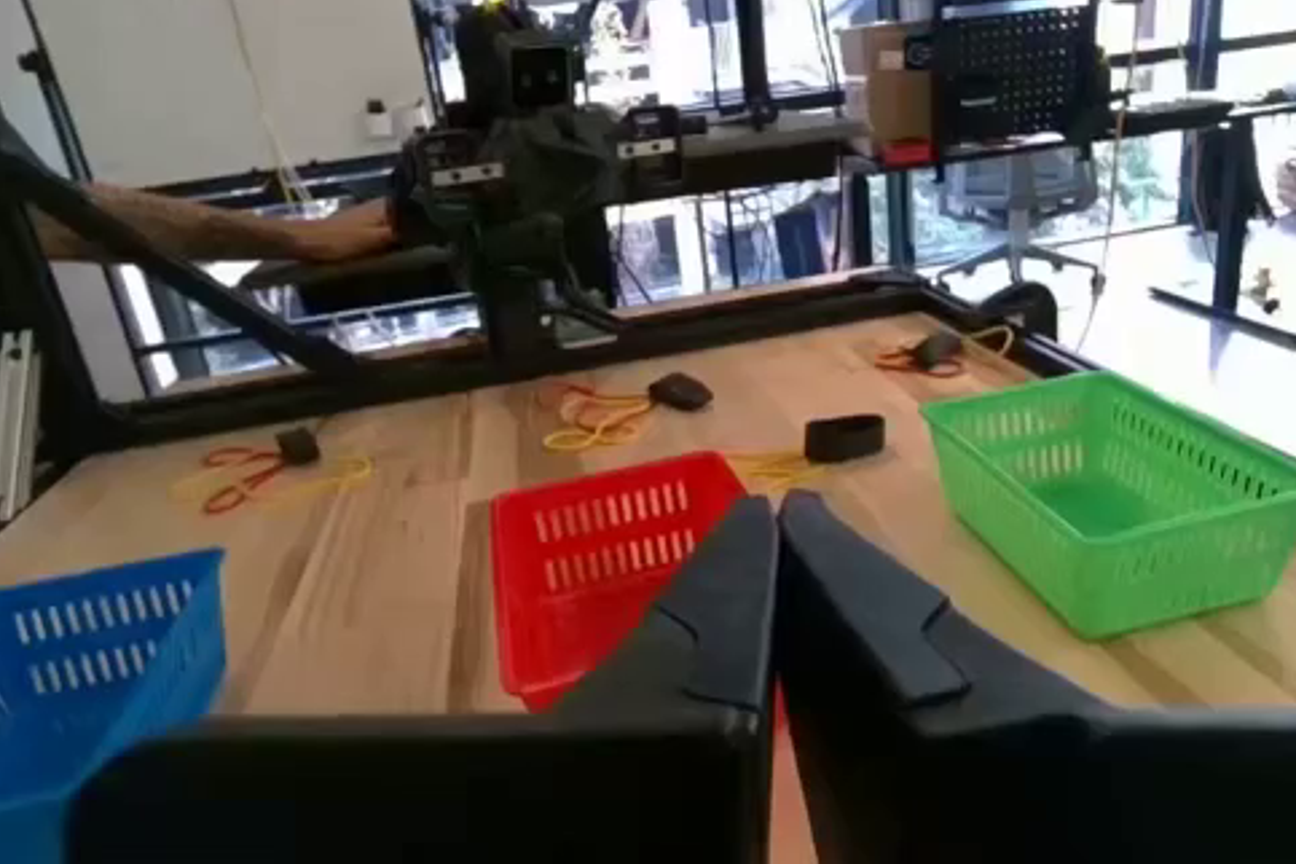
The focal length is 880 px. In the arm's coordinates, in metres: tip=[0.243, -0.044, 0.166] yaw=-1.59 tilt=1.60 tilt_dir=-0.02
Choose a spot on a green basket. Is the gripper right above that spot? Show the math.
Green basket: pixel (1066, 470)
Going straight down, the gripper lands: below the image
Gap right in the image ≈ 0.174 m
Gap up in the image ≈ 0.337 m
Image right, in the arm's axes = (cos(yaw), sin(yaw)) = (cos(-1.59), sin(-1.59)) = (-0.019, -1.000)
Image up, in the arm's axes = (-sin(yaw), cos(yaw)) = (1.000, -0.019)
Move = gap right × image right + gap up × image up = 0.174 × (-0.019, -1.000) + 0.337 × (1.000, -0.019) = (0.334, -0.180) m
New position = tip + move = (0.243, -0.044) + (0.334, -0.180) = (0.577, -0.224) m
Distance to move = √(0.334² + (-0.180)²) = 0.379 m
Lined up (within 0.02 m)? 0.379 ≥ 0.02, so no
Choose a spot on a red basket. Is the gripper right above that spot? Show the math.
Red basket: pixel (594, 537)
Going straight down, the gripper lands: below the image
Gap right in the image ≈ -0.077 m
Gap up in the image ≈ 0.280 m
Image right, in the arm's axes = (cos(yaw), sin(yaw)) = (cos(-1.59), sin(-1.59)) = (-0.019, -1.000)
Image up, in the arm's axes = (-sin(yaw), cos(yaw)) = (1.000, -0.019)
Move = gap right × image right + gap up × image up = -0.077 × (-0.019, -1.000) + 0.280 × (1.000, -0.019) = (0.281, 0.072) m
New position = tip + move = (0.243, -0.044) + (0.281, 0.072) = (0.524, 0.028) m
Distance to move = √(0.281² + 0.072²) = 0.290 m
Lined up (within 0.02 m)? 0.290 ≥ 0.02, so no
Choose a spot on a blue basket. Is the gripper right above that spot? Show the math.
Blue basket: pixel (65, 664)
Going straight down, the gripper lands: below the image
Gap right in the image ≈ -0.314 m
Gap up in the image ≈ 0.229 m
Image right, in the arm's axes = (cos(yaw), sin(yaw)) = (cos(-1.59), sin(-1.59)) = (-0.019, -1.000)
Image up, in the arm's axes = (-sin(yaw), cos(yaw)) = (1.000, -0.019)
Move = gap right × image right + gap up × image up = -0.314 × (-0.019, -1.000) + 0.229 × (1.000, -0.019) = (0.235, 0.310) m
New position = tip + move = (0.243, -0.044) + (0.235, 0.310) = (0.478, 0.266) m
Distance to move = √(0.235² + 0.310²) = 0.389 m
Lined up (within 0.02 m)? 0.389 ≥ 0.02, so no
